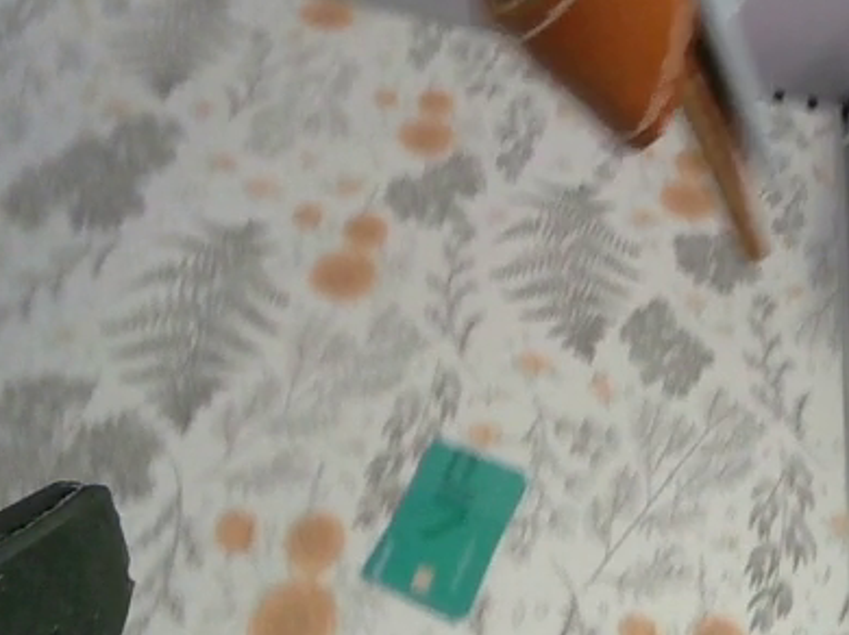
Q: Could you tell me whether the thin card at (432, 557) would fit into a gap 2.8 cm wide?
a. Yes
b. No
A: b. No
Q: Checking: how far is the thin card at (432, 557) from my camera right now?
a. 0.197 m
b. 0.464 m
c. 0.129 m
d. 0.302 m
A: b. 0.464 m
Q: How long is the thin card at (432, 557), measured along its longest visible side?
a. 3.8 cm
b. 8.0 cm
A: b. 8.0 cm
